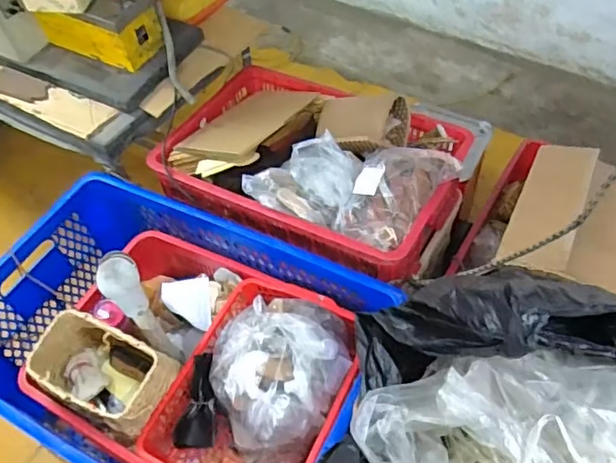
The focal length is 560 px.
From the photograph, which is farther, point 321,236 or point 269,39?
point 269,39

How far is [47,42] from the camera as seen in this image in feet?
4.089

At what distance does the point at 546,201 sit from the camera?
111.3cm

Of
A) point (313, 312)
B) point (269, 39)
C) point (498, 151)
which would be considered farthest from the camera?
point (269, 39)

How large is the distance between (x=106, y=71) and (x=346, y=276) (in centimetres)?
68.6

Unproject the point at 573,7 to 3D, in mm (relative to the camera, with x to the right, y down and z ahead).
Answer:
(975, -822, 2049)

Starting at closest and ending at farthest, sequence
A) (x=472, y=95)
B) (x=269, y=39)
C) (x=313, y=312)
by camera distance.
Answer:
(x=313, y=312)
(x=472, y=95)
(x=269, y=39)

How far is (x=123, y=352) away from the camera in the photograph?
3.634 ft

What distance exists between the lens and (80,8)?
109.9 cm

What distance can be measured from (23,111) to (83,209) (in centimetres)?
24.6

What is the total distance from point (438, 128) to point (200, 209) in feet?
1.765

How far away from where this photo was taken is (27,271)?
1.147 m

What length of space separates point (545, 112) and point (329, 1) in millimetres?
1043

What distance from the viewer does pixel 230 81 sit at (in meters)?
1.358

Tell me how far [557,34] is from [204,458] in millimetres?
2000

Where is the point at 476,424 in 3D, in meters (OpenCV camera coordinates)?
(0.185, 0.211, 0.612)

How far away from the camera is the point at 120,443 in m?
1.019

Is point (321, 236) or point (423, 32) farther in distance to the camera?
point (423, 32)

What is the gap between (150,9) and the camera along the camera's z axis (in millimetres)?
1168

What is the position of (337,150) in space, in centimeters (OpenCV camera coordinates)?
(5.8, -15.9, 109.2)

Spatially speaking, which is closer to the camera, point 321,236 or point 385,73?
point 321,236

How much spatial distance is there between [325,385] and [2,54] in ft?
3.270

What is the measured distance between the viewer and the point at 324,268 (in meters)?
1.056
